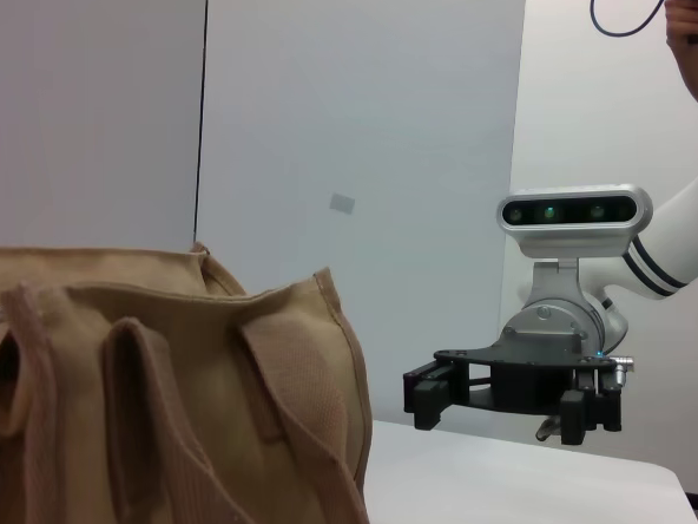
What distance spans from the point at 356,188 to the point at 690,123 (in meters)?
1.418

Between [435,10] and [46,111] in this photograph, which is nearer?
[46,111]

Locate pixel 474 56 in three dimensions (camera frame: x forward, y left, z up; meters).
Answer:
(0.851, -0.148, 0.243)

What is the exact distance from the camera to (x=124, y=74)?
2.521 ft

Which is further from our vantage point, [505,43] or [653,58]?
[653,58]

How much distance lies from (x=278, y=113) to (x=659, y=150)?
4.643ft

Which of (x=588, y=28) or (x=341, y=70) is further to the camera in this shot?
(x=588, y=28)

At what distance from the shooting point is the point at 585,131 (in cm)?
199.5

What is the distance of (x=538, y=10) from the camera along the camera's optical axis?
2.003 m

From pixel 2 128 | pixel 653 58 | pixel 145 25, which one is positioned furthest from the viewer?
pixel 653 58

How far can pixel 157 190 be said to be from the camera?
84.6cm

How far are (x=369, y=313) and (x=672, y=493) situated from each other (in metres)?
0.382

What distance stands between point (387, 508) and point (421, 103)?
0.474m

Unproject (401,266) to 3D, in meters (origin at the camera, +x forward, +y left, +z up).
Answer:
(0.886, -0.065, -0.005)

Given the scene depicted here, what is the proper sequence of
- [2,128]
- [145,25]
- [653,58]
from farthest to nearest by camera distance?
[653,58] > [145,25] > [2,128]

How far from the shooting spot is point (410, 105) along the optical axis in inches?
34.26

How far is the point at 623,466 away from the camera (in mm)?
778

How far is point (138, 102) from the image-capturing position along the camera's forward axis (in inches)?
31.34

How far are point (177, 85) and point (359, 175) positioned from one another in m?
0.243

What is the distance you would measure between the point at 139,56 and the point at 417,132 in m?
0.330

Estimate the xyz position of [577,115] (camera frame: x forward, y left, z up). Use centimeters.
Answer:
(199.7, -62.9, 40.6)

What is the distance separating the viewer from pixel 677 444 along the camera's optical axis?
2.110 m

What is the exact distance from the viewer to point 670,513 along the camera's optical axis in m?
0.658
